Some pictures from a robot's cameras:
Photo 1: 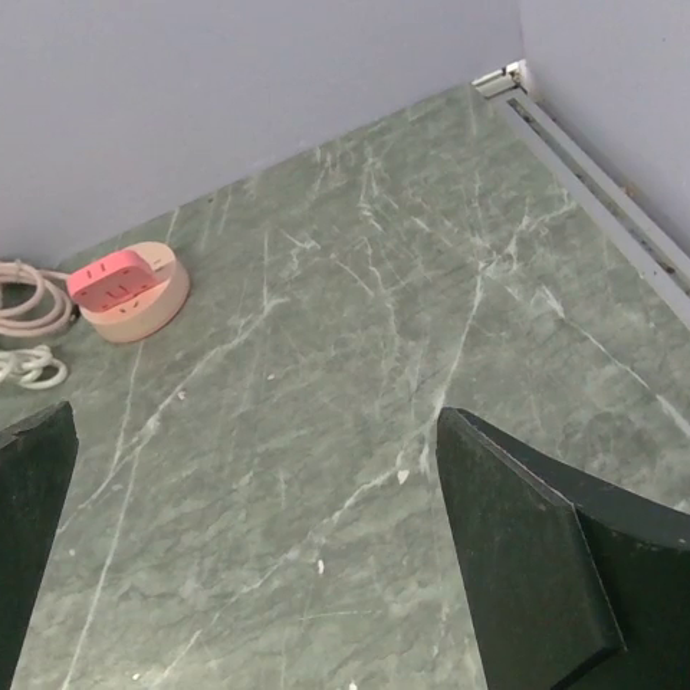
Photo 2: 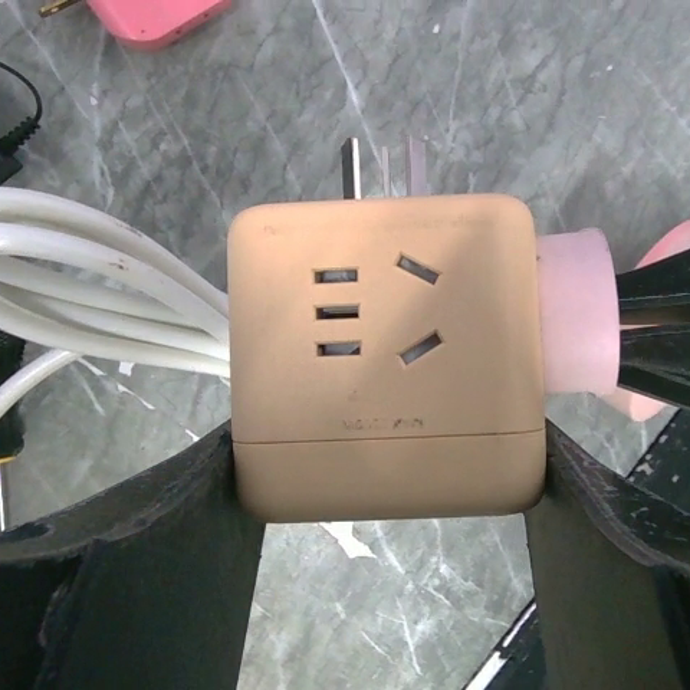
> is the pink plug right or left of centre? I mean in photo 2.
left
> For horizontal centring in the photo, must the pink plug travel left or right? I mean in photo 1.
right
